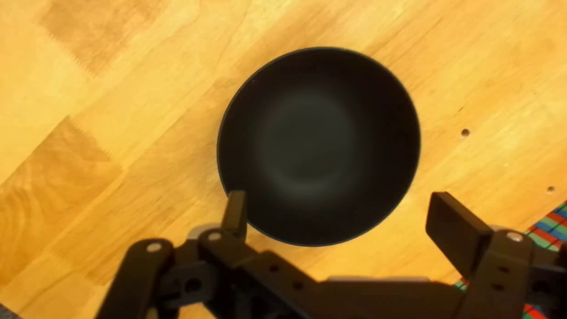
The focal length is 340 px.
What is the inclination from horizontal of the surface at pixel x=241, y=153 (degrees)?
51
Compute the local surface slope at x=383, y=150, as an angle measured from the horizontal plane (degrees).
50
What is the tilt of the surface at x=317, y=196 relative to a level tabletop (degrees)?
30
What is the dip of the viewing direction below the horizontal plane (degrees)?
74
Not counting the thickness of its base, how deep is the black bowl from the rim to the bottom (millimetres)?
49
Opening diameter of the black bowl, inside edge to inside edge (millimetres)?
179
